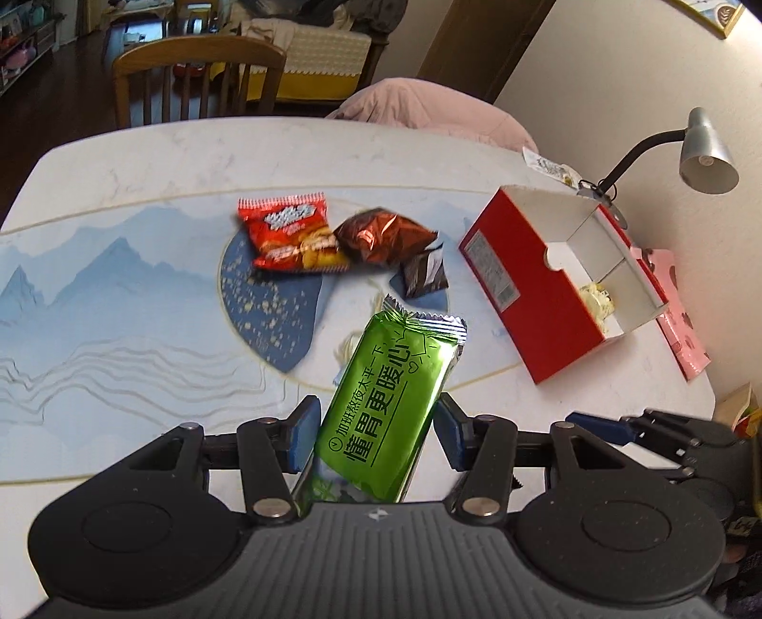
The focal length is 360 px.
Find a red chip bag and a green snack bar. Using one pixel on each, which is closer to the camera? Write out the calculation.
Red chip bag: at (290, 233), depth ≈ 34.3 cm
Green snack bar: at (390, 405), depth ≈ 14.4 cm
Compare the depths: 14.4 < 34.3
Answer: green snack bar
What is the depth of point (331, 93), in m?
1.739
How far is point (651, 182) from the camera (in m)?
0.712
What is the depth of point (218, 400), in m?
0.261
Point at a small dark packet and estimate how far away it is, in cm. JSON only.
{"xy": [423, 274], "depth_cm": 36.9}
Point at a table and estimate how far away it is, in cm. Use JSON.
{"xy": [143, 158], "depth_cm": 36.7}
